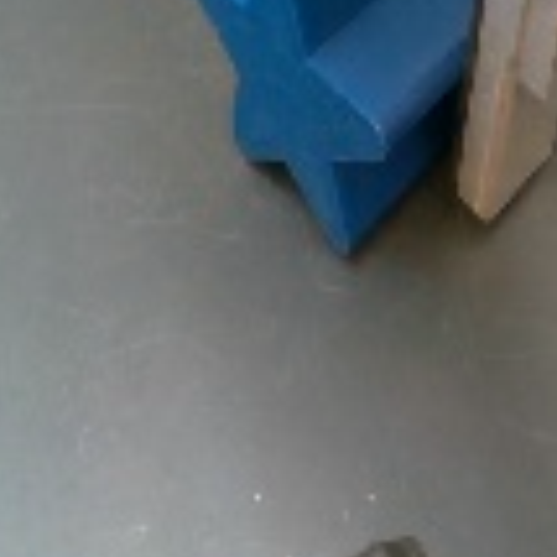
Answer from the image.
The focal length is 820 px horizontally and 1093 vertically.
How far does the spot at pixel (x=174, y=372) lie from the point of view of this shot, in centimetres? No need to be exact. It's about 13 centimetres away.
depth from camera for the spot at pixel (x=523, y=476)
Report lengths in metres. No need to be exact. Roughly 0.12 metres from the viewpoint.
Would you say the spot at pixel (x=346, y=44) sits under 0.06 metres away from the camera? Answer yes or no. No.
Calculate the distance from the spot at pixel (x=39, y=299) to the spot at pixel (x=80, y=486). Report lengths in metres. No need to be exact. Around 0.03 metres, point to point.
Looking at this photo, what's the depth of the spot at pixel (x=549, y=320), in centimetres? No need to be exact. About 13 centimetres.
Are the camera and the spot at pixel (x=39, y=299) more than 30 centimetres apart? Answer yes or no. No.
